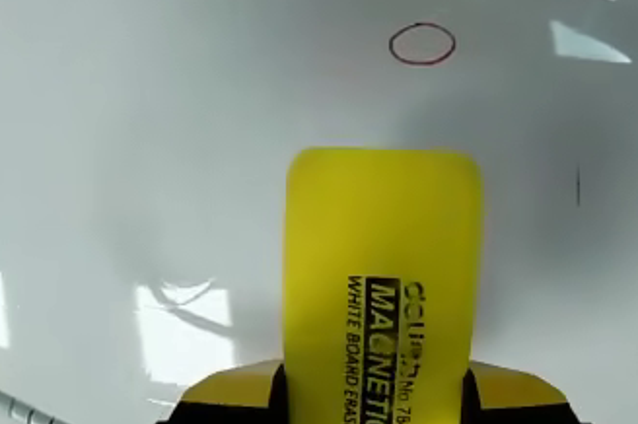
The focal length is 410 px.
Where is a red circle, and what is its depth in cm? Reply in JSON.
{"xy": [423, 45], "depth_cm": 20.8}
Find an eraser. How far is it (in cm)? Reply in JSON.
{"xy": [382, 300], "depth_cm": 9.0}
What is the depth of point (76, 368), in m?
0.184
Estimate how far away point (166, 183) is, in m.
0.197
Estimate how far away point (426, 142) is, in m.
0.203
